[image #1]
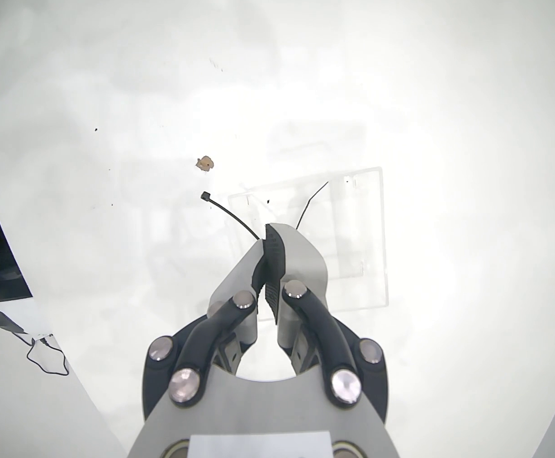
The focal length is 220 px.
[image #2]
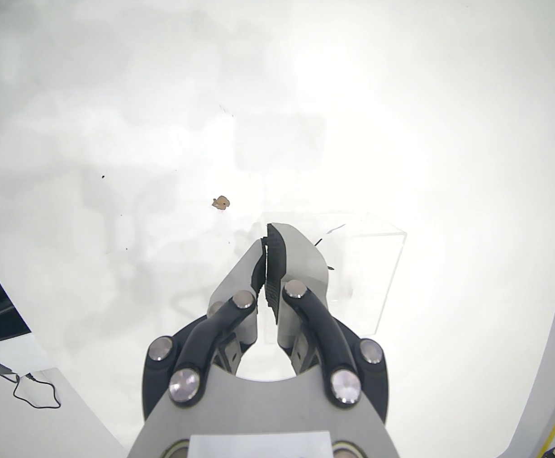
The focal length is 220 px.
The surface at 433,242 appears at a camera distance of 206 mm.
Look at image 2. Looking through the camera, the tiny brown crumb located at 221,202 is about 180 mm away.
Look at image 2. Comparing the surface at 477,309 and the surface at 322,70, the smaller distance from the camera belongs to the surface at 322,70.
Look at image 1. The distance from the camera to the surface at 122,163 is 173 mm.
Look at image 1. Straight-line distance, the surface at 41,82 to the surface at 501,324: 451 mm.
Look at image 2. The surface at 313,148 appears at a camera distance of 173 mm.
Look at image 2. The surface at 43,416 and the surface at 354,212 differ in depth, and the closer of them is the surface at 354,212.
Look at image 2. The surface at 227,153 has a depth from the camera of 169 mm.
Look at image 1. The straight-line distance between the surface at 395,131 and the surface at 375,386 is 159 mm.
